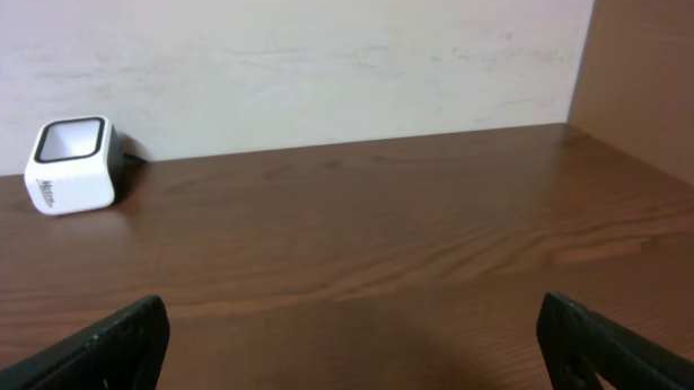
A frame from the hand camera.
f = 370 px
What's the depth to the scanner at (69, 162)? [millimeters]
around 427 mm
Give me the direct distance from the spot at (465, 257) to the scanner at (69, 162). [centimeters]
around 45.7 cm
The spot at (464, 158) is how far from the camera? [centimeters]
around 54.9 cm
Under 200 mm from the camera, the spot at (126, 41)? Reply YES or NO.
NO
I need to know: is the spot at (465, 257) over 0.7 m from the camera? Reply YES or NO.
NO
